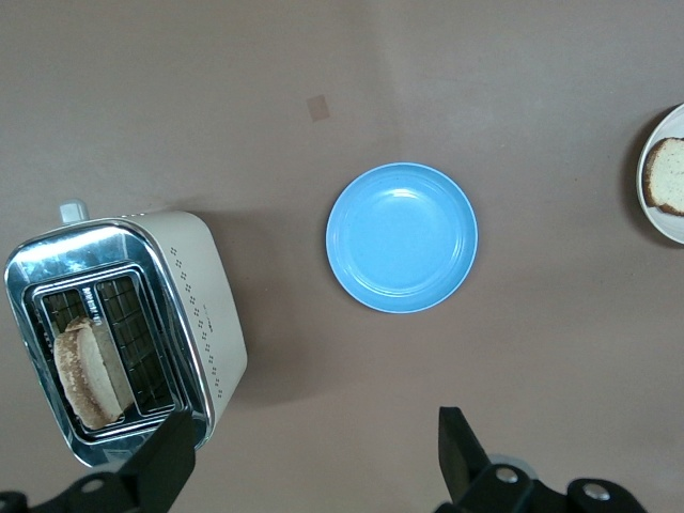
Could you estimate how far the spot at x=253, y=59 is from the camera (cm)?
The spot at x=253, y=59 sits about 52.5 cm away.
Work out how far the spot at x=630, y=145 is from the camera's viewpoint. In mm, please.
Looks like 552 mm.
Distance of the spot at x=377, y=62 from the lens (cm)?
The spot at x=377, y=62 sits about 52.9 cm away.
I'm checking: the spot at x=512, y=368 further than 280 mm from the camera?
yes
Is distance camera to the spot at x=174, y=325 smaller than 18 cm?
no
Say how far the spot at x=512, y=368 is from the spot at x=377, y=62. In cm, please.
approx 46.3 cm
